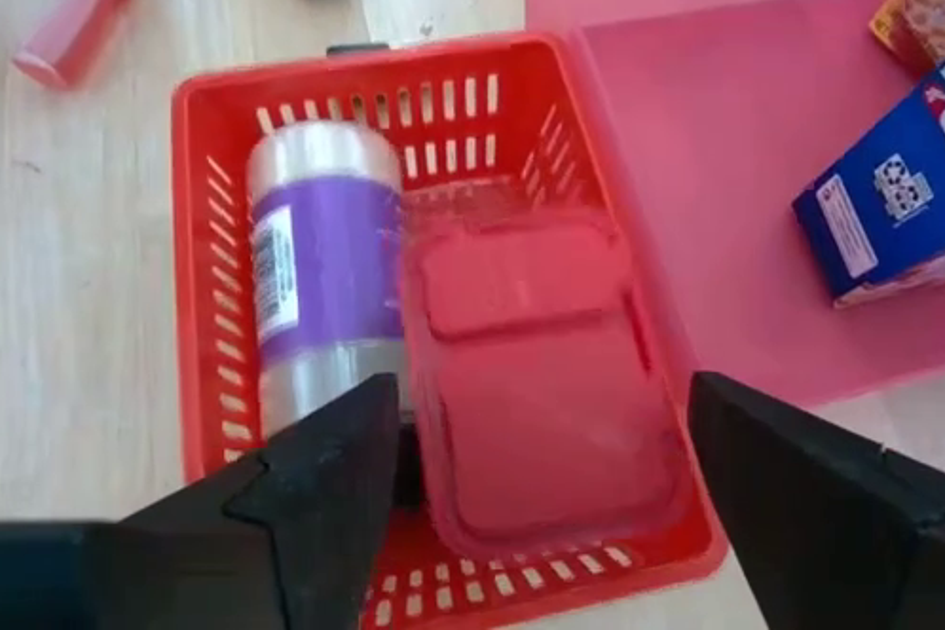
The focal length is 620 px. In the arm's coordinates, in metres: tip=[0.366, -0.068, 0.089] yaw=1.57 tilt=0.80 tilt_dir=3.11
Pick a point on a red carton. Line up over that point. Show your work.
Red carton: pixel (526, 374)
Spot straight below the gripper: (538, 404)
Error right in the image ~ -0.002 m
Error up in the image ~ 0.006 m
Image right, in the arm's axes = (cos(yaw), sin(yaw)) = (cos(1.57), sin(1.57)) = (0.001, 1.000)
Image up, in the arm's axes = (-sin(yaw), cos(yaw)) = (-1.000, 0.001)
Move = error right * image right + error up * image up = -0.002 * (0.001, 1.000) + 0.006 * (-1.000, 0.001) = (-0.006, -0.002) m
Goal = tip + move = (0.366, -0.068) + (-0.006, -0.002) = (0.360, -0.070) m
Distance to move = sqrt((-0.006)**2 + (-0.002)**2) = 0.006 m
Lined up already (within 0.02 m)? 0.006 < 0.02, so yes
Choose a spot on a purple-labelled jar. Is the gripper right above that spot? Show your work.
Purple-labelled jar: pixel (319, 249)
Spot straight below the gripper: (538, 404)
Error right in the image ~ -0.052 m
Error up in the image ~ 0.050 m
Image right, in the arm's axes = (cos(yaw), sin(yaw)) = (cos(1.57), sin(1.57)) = (0.001, 1.000)
Image up, in the arm's axes = (-sin(yaw), cos(yaw)) = (-1.000, 0.001)
Move = error right * image right + error up * image up = -0.052 * (0.001, 1.000) + 0.050 * (-1.000, 0.001) = (-0.050, -0.052) m
Goal = tip + move = (0.366, -0.068) + (-0.050, -0.052) = (0.316, -0.120) m
Distance to move = sqrt((-0.050)**2 + (-0.052)**2) = 0.072 m
Lined up (within 0.02 m)? 0.072 >= 0.02, so no
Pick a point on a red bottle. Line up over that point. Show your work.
Red bottle: pixel (73, 16)
Spot straight below the gripper: (538, 404)
Error right in the image ~ -0.165 m
Error up in the image ~ 0.165 m
Image right, in the arm's axes = (cos(yaw), sin(yaw)) = (cos(1.57), sin(1.57)) = (0.001, 1.000)
Image up, in the arm's axes = (-sin(yaw), cos(yaw)) = (-1.000, 0.001)
Move = error right * image right + error up * image up = -0.165 * (0.001, 1.000) + 0.165 * (-1.000, 0.001) = (-0.165, -0.165) m
Goal = tip + move = (0.366, -0.068) + (-0.165, -0.165) = (0.201, -0.233) m
Distance to move = sqrt((-0.165)**2 + (-0.165)**2) = 0.233 m
Lined up already (within 0.02 m)? 0.233 >= 0.02, so no
